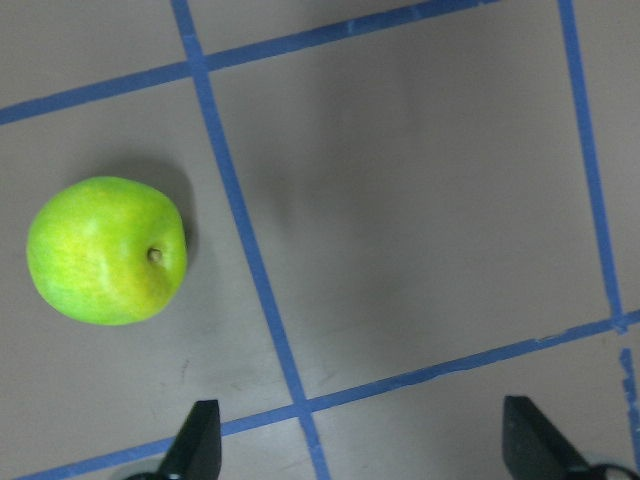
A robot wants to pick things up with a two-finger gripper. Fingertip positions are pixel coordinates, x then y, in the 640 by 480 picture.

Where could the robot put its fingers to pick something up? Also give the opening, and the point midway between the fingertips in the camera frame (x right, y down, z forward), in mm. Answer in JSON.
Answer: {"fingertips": [[73, 179], [157, 317]], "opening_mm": 90, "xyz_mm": [-117, 5, 263]}

